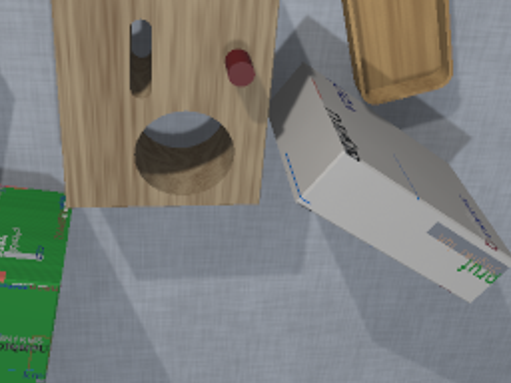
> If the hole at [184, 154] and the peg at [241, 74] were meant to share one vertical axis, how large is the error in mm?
About 42 millimetres.
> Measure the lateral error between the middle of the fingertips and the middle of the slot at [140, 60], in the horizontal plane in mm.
About 20 millimetres.
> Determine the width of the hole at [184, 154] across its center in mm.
About 36 millimetres.
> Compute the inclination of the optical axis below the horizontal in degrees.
About 54 degrees.
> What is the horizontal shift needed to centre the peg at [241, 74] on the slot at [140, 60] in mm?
About 33 millimetres.
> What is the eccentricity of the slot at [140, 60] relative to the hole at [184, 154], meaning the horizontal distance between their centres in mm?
About 41 millimetres.
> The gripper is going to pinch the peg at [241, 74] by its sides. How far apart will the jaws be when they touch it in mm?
About 9 millimetres.
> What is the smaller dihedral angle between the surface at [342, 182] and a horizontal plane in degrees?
About 0 degrees.
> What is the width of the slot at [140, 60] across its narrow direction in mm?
About 7 millimetres.
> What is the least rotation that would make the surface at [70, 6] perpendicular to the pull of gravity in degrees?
About 0 degrees.
